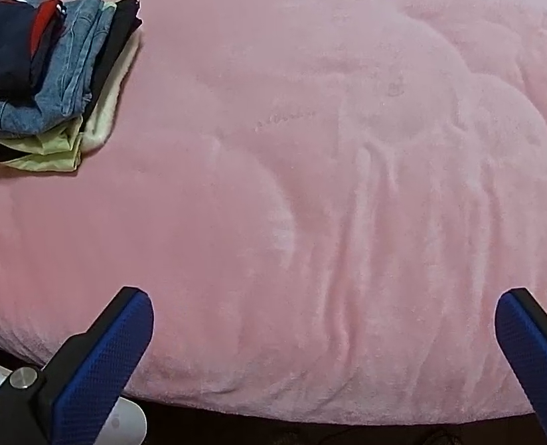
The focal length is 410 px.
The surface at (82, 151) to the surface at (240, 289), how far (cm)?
30.2 centimeters
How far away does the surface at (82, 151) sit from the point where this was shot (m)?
0.524 meters
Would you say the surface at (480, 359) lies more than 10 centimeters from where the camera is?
yes
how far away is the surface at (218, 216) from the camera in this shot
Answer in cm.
46.5 centimeters
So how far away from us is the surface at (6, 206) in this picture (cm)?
52.0 centimeters
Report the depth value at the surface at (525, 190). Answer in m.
0.409 meters
